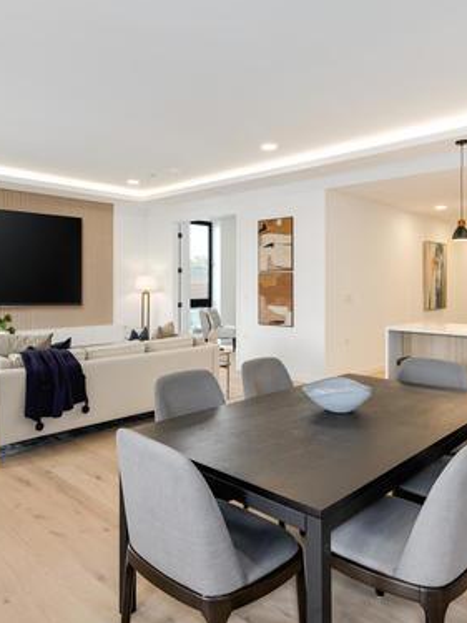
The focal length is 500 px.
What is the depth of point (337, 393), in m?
2.29
